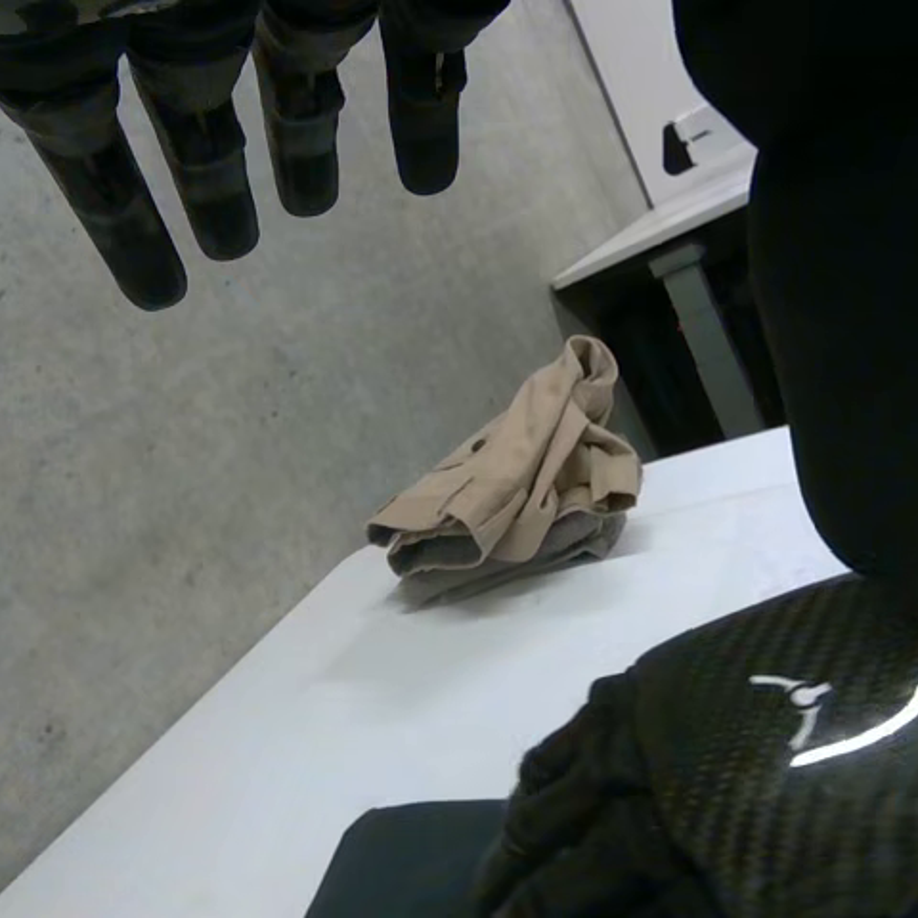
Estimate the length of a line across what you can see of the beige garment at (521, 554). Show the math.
Real span ≈ 22.0 cm
Edges: (403, 590), (625, 524)
Span in the image = √((625 - 403)² + (590 - 524)²) = 232 px
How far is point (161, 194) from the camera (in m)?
0.903
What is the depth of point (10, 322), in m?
0.721
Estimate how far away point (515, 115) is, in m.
1.866
